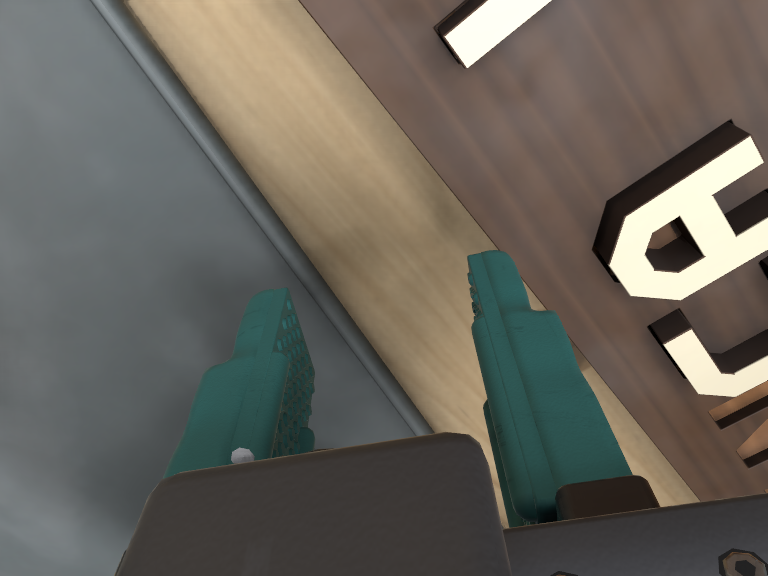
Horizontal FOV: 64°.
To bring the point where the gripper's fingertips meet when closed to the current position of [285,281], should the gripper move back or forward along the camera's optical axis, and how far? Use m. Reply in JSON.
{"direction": "forward", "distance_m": 0.053}

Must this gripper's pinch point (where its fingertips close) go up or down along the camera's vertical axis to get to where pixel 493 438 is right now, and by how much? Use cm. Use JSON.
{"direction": "down", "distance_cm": 2.4}

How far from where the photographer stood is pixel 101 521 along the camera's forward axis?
272 millimetres

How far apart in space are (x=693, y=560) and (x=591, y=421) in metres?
0.032

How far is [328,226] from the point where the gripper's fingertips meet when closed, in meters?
0.058

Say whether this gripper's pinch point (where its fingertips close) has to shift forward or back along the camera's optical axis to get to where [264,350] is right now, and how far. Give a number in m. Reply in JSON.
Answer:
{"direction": "back", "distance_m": 0.028}

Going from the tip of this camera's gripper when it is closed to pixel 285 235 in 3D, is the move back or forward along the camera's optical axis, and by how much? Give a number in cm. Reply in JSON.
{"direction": "forward", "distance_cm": 3.9}

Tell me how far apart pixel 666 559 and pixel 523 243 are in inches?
5.15

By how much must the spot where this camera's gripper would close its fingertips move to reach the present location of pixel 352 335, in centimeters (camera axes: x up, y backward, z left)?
(-0.9, -5.4, 1.2)

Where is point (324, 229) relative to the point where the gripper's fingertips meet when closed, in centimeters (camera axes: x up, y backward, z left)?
(2.7, -4.8, 2.1)

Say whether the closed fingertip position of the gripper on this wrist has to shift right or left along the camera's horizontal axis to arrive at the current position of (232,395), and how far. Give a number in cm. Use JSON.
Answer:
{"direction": "left", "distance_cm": 3.0}

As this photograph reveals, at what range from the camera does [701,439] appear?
22.9 cm

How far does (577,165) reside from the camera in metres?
0.175

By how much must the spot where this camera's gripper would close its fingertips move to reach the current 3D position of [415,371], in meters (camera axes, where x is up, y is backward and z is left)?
(-0.025, -0.078, -0.011)

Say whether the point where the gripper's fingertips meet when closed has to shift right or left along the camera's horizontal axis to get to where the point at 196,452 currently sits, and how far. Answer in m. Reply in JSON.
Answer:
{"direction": "left", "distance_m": 0.033}

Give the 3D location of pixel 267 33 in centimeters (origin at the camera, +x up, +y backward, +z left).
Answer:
(7.2, -17.5, 3.3)

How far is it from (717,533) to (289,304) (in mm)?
104

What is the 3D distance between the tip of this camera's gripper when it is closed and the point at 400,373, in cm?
8.3

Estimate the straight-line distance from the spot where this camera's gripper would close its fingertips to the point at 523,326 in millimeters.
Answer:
48

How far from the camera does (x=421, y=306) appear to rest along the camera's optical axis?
0.222m
